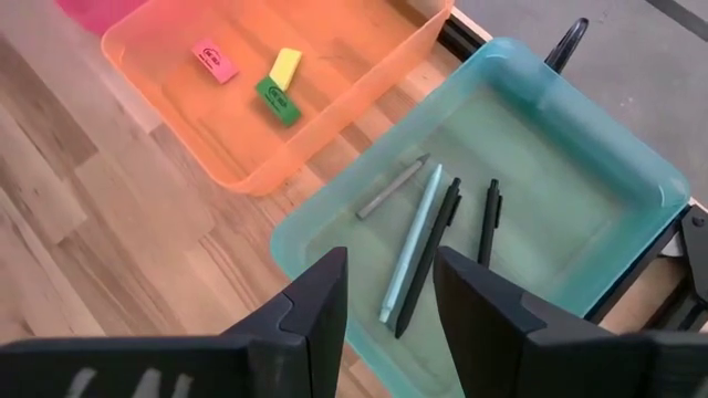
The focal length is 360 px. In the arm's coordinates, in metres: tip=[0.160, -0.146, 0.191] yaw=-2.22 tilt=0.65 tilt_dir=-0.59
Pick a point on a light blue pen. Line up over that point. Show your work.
Light blue pen: at (406, 257)
Spot straight below the gripper: (383, 291)
Error right in the picture: about 0.020 m
Error up in the picture: about 0.028 m
Picture right, in the arm's axes = (cos(yaw), sin(yaw)) = (cos(-2.22), sin(-2.22)) = (-0.605, -0.797)
Picture up, in the arm's axes = (-sin(yaw), cos(yaw)) = (0.797, -0.605)
Move = error right * picture right + error up * picture up = 0.020 * (-0.605, -0.797) + 0.028 * (0.797, -0.605) = (0.010, -0.033) m
New position = tip + move = (0.160, -0.146) + (0.010, -0.033) = (0.170, -0.179) m
Distance to move = sqrt(0.010^2 + (-0.033)^2) = 0.034 m
Lined up already (within 0.02 m)? 0.034 >= 0.02, so no
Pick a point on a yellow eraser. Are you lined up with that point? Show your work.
Yellow eraser: at (284, 67)
Spot straight below the gripper: (383, 291)
Error right in the picture: about -0.094 m
Error up in the picture: about 0.212 m
Picture right, in the arm's axes = (cos(yaw), sin(yaw)) = (cos(-2.22), sin(-2.22)) = (-0.605, -0.797)
Picture up, in the arm's axes = (-sin(yaw), cos(yaw)) = (0.797, -0.605)
Move = error right * picture right + error up * picture up = -0.094 * (-0.605, -0.797) + 0.212 * (0.797, -0.605) = (0.226, -0.053) m
New position = tip + move = (0.160, -0.146) + (0.226, -0.053) = (0.386, -0.199) m
Distance to move = sqrt(0.226^2 + (-0.053)^2) = 0.232 m
Lined up (within 0.02 m)? 0.232 >= 0.02, so no
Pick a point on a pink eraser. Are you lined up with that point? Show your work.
Pink eraser: at (214, 61)
Spot straight below the gripper: (383, 291)
Error right in the picture: about -0.166 m
Error up in the picture: about 0.220 m
Picture right, in the arm's axes = (cos(yaw), sin(yaw)) = (cos(-2.22), sin(-2.22)) = (-0.605, -0.797)
Picture up, in the arm's axes = (-sin(yaw), cos(yaw)) = (0.797, -0.605)
Move = error right * picture right + error up * picture up = -0.166 * (-0.605, -0.797) + 0.220 * (0.797, -0.605) = (0.276, -0.001) m
New position = tip + move = (0.160, -0.146) + (0.276, -0.001) = (0.436, -0.147) m
Distance to move = sqrt(0.276^2 + (-0.001)^2) = 0.276 m
Lined up (within 0.02 m)? 0.276 >= 0.02, so no
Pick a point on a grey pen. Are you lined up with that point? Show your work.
Grey pen: at (388, 189)
Spot straight below the gripper: (383, 291)
Error right in the picture: about 0.006 m
Error up in the picture: about 0.088 m
Picture right, in the arm's axes = (cos(yaw), sin(yaw)) = (cos(-2.22), sin(-2.22)) = (-0.605, -0.797)
Picture up, in the arm's axes = (-sin(yaw), cos(yaw)) = (0.797, -0.605)
Move = error right * picture right + error up * picture up = 0.006 * (-0.605, -0.797) + 0.088 * (0.797, -0.605) = (0.067, -0.058) m
New position = tip + move = (0.160, -0.146) + (0.067, -0.058) = (0.227, -0.204) m
Distance to move = sqrt(0.067^2 + (-0.058)^2) = 0.089 m
Lined up (within 0.02 m)? 0.089 >= 0.02, so no
